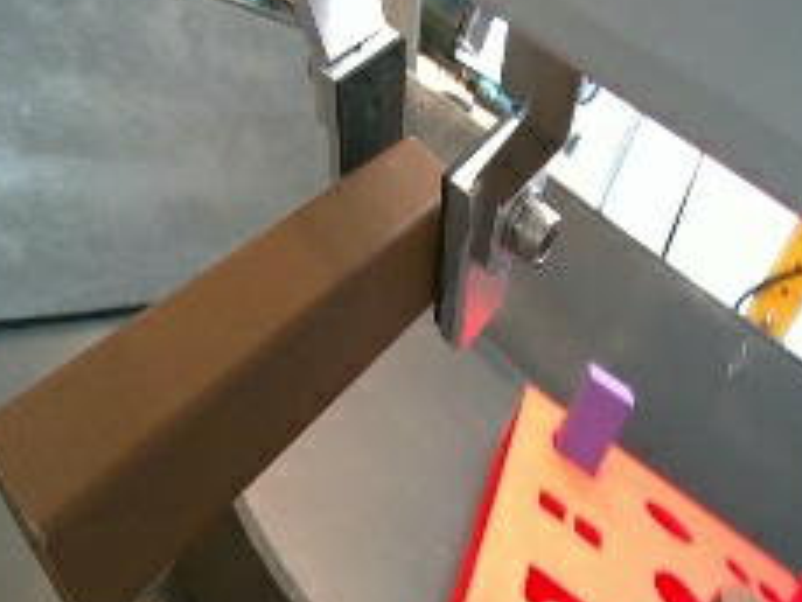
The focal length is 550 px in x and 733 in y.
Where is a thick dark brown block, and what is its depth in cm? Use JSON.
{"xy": [110, 463], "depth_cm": 8.1}
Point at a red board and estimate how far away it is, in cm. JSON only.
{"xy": [576, 600], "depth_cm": 29.6}
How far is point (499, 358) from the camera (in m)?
0.597
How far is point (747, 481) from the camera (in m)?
0.487
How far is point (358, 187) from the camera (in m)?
0.123
